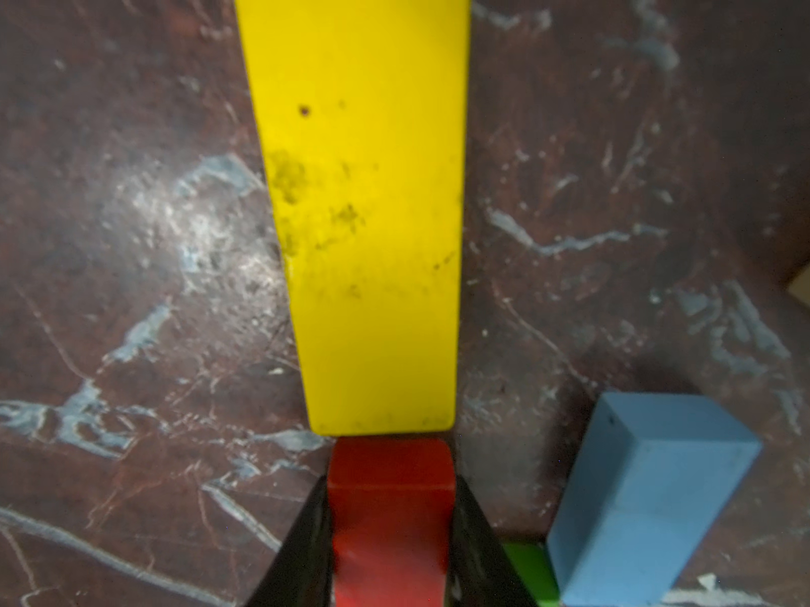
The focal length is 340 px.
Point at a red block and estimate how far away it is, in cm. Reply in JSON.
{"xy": [391, 477], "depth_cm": 7.9}
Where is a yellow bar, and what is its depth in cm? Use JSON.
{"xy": [357, 68], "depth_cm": 4.5}
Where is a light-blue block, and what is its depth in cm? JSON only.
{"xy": [667, 453], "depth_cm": 7.4}
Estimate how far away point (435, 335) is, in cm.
6.2
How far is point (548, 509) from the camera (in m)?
0.10
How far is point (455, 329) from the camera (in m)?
0.06
